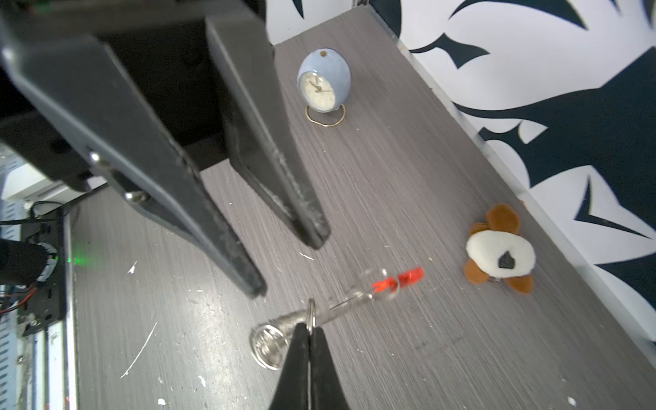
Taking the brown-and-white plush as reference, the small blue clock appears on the left side in the photo.
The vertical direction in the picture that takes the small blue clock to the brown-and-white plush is down.
